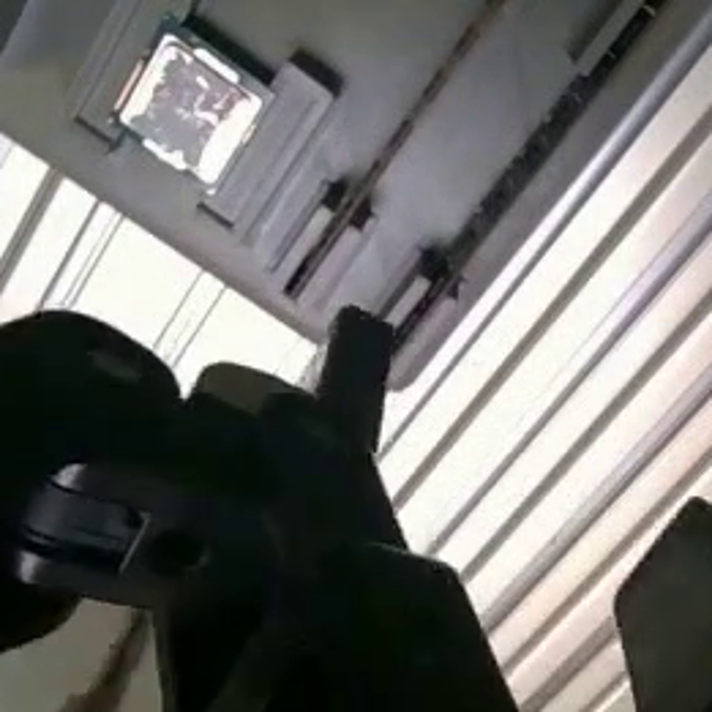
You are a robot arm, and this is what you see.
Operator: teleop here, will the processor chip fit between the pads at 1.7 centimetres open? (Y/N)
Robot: N.
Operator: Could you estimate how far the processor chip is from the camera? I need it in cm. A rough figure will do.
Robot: 31 centimetres.
